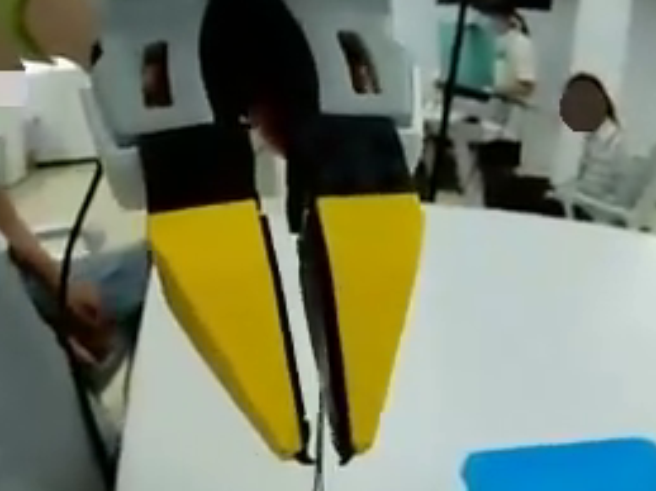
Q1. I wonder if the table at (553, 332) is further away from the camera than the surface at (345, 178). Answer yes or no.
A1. Yes.

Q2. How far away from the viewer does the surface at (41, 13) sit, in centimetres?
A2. 19.3 centimetres or so.

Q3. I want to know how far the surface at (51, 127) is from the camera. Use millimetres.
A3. I'd estimate 4036 millimetres.

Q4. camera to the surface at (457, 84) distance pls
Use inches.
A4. I'd say 72.7 inches.

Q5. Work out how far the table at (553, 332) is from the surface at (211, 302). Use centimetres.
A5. Roughly 42.9 centimetres.

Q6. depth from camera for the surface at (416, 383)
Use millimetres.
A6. Somewhere near 351 millimetres.

